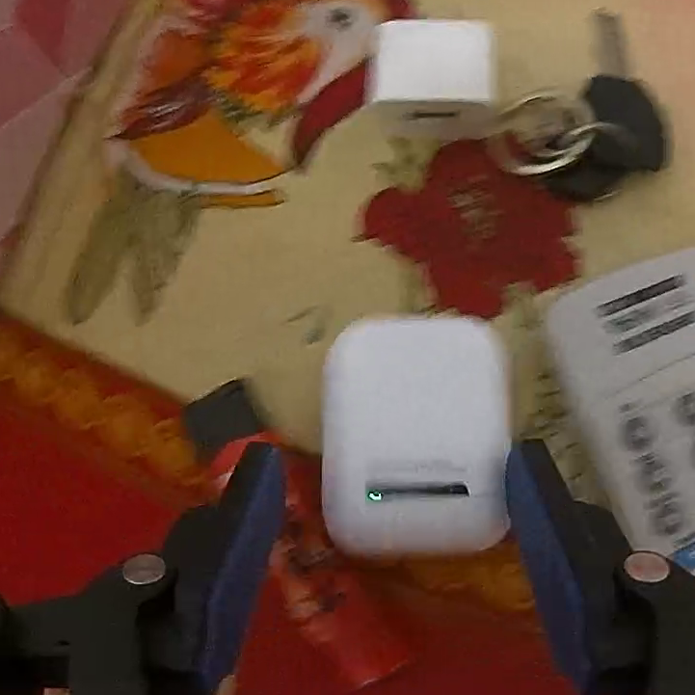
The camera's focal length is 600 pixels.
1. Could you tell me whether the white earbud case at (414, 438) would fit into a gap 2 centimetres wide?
No
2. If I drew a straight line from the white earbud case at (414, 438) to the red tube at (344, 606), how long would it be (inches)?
1.9 inches
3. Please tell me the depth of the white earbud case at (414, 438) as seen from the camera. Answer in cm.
12.1 centimetres
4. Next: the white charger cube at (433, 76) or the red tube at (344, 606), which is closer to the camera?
The red tube
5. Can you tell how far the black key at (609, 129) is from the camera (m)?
0.157 metres
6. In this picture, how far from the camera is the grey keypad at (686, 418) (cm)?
12.9 centimetres
